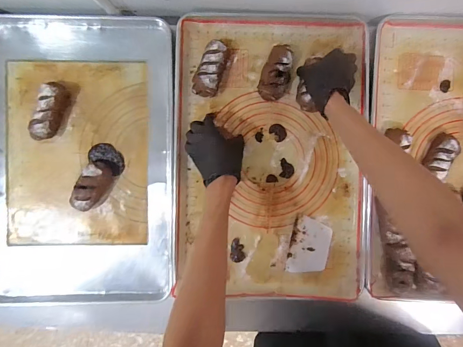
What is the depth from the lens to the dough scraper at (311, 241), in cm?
68.9
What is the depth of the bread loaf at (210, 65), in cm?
66.6
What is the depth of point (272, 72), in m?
0.654
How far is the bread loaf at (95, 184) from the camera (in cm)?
66.6
